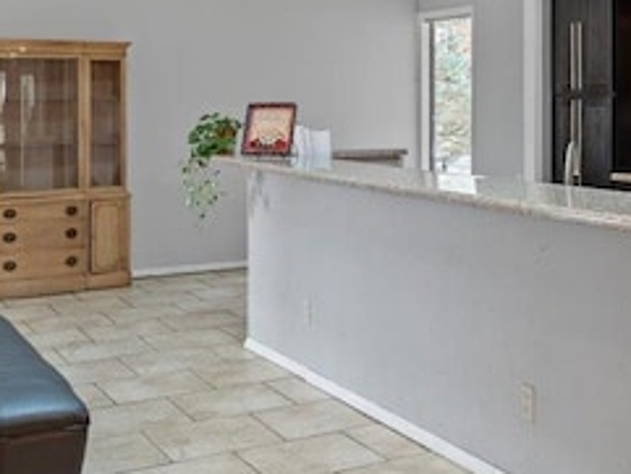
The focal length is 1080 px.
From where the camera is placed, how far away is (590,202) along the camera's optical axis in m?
3.16

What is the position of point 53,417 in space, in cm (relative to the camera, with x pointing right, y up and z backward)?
(-64, -44, -294)

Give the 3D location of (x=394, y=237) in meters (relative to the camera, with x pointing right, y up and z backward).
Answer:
(0.32, 0.00, -4.41)

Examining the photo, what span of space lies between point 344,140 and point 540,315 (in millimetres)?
5359

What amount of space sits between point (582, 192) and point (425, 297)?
3.06 ft

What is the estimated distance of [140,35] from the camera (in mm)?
7957

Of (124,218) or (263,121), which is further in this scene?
(124,218)

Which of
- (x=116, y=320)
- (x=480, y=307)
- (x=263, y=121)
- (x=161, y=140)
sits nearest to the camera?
(x=480, y=307)

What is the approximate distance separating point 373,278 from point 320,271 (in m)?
0.55

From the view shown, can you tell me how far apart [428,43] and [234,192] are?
197 centimetres

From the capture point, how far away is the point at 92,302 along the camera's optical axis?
24.2ft

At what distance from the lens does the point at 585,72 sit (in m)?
6.18

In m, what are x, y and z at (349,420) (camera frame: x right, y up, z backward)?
(0.15, -0.75, -4.64)

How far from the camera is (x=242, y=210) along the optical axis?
28.0 ft

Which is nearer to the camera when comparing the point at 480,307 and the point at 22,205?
the point at 480,307

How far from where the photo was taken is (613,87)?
19.5 feet

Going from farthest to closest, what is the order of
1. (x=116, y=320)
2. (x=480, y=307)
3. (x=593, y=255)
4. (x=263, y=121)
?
(x=116, y=320) → (x=263, y=121) → (x=480, y=307) → (x=593, y=255)

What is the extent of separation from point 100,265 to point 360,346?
3432 mm

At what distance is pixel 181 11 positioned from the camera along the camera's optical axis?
26.4ft

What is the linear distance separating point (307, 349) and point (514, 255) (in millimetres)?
1886

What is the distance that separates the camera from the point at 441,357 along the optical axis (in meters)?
4.10

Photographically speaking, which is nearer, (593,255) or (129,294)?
(593,255)

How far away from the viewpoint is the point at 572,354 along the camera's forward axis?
3340mm
